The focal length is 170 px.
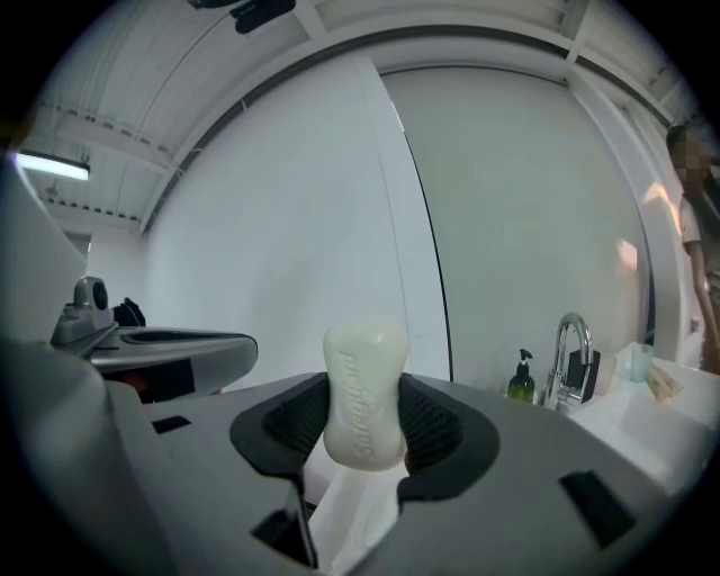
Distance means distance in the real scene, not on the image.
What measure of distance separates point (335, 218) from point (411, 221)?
22.4 cm

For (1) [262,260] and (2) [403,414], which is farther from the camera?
(1) [262,260]

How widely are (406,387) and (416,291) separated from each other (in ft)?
1.155

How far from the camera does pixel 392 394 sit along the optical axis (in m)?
0.097

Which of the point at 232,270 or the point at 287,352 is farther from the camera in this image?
the point at 232,270

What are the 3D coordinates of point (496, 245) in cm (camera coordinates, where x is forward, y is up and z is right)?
(51.4, 15.2, 49.2)

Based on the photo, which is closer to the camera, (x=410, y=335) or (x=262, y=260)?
(x=410, y=335)

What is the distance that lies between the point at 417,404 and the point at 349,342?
52 mm

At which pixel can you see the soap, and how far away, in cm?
(365, 394), 9.4 cm

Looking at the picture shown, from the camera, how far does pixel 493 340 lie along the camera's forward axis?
50.3 centimetres

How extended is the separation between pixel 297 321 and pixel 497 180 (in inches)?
36.58

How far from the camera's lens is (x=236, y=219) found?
659mm

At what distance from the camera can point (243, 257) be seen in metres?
0.623

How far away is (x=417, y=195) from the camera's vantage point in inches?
16.76

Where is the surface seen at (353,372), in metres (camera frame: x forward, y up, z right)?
(0.096, -0.052, -0.005)

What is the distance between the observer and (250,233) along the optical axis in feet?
2.027

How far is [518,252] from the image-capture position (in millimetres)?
489

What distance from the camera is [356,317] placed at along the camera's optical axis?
18.28 inches
